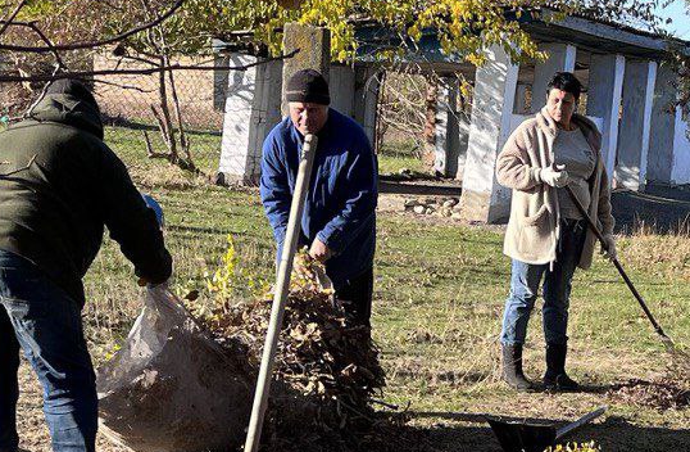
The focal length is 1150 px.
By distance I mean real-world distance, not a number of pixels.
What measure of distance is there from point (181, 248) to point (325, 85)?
6.28m

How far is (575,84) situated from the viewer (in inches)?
275

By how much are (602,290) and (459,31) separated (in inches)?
191

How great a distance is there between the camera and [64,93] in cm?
465

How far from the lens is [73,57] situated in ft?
55.7

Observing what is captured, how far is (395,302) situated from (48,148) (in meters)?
6.03

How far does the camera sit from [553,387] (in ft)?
23.5

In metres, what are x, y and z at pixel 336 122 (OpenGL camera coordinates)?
(-0.04, 0.54, -6.00)

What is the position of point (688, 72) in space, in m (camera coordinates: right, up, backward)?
(1.92, 0.86, -6.40)

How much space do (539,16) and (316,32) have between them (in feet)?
39.8

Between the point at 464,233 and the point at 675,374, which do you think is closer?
the point at 675,374

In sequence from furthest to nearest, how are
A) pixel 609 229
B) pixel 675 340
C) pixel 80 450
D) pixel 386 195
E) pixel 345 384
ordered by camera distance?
pixel 386 195 > pixel 675 340 > pixel 609 229 > pixel 345 384 > pixel 80 450

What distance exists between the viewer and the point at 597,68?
22.8 metres

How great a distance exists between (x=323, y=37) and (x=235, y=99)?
14.8 m

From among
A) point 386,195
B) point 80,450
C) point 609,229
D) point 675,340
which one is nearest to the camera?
point 80,450

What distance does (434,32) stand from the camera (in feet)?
60.5

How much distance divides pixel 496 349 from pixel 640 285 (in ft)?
14.5

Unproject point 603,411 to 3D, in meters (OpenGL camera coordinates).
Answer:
(1.41, -1.01, -6.29)

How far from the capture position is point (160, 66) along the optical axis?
5.84 feet

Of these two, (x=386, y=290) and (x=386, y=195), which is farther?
(x=386, y=195)

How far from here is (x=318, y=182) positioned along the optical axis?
19.4 ft

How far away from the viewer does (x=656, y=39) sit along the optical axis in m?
21.5

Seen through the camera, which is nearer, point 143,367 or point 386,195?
point 143,367
